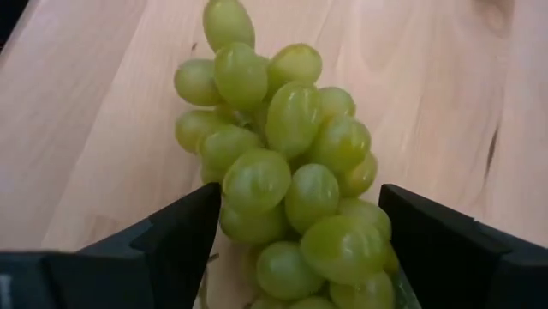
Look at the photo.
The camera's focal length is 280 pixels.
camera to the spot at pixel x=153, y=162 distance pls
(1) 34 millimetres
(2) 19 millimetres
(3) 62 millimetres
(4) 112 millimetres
(4) 112 millimetres
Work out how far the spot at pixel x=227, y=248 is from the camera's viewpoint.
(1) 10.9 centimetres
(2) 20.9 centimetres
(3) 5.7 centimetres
(1) 10.9 centimetres
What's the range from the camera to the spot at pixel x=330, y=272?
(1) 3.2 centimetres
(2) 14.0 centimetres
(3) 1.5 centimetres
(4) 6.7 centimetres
(4) 6.7 centimetres
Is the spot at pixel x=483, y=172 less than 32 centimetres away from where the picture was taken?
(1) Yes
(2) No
(1) Yes
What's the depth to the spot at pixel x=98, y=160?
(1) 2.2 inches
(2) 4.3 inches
(2) 4.3 inches
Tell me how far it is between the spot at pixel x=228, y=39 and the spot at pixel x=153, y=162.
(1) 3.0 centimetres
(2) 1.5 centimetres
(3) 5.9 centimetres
(3) 5.9 centimetres
